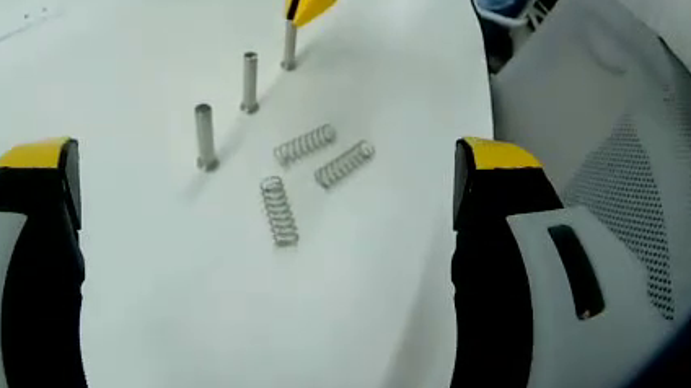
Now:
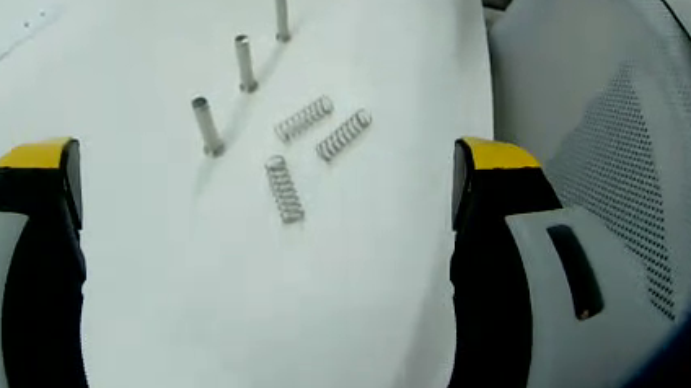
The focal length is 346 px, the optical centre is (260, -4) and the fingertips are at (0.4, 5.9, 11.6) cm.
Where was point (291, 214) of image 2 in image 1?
[285, 237]
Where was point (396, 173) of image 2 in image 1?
[395, 205]
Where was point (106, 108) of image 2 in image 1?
[102, 108]
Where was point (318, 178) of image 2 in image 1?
[315, 204]
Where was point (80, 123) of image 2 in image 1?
[73, 117]
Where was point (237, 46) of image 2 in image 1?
[244, 62]
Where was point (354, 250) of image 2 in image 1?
[348, 277]
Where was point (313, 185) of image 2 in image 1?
[310, 210]
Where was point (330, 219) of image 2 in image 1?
[324, 244]
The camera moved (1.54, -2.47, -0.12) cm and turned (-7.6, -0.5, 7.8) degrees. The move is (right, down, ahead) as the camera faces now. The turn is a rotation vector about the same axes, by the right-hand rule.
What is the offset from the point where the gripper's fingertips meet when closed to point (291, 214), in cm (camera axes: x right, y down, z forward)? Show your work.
In image 1: (285, 237)
Lens distortion: too large to triangulate
Estimated depth ≈ 20.3 cm
Right of the camera ≈ 2.1 cm
Down from the camera ≈ 14.9 cm
From the fingertips = (right, down, depth) − fingertips = (2.1, 14.9, 20.3) − (0.4, 5.9, 11.6) = (1.7, 9.0, 8.7) cm
Between the fingers? no
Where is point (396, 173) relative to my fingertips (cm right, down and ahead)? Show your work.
In image 1: (395, 205)
Lens distortion: too large to triangulate
Estimated depth ≈ 21.9 cm
Right of the camera ≈ 10.2 cm
Down from the camera ≈ 13.2 cm
From the fingertips = (right, down, depth) − fingertips = (10.2, 13.2, 21.9) − (0.4, 5.9, 11.6) = (9.8, 7.3, 10.3) cm
Between the fingers? no
